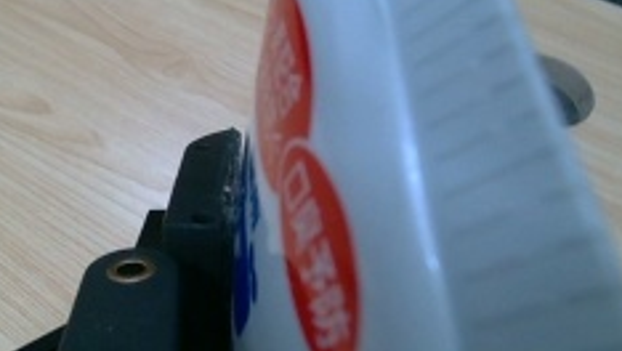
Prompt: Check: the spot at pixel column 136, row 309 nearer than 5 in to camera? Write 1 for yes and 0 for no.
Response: 1

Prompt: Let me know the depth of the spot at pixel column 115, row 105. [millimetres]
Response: 288 mm.

